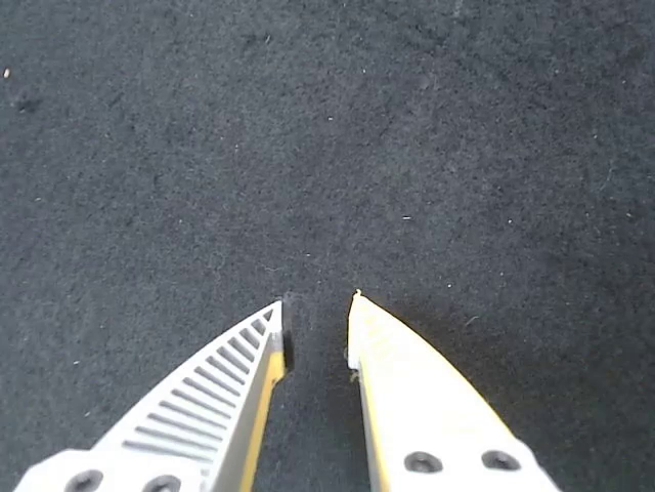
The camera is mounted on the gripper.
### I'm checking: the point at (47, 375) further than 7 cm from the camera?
yes

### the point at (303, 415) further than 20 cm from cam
no

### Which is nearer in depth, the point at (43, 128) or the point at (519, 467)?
the point at (519, 467)

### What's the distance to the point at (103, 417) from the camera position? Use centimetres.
14.7 cm

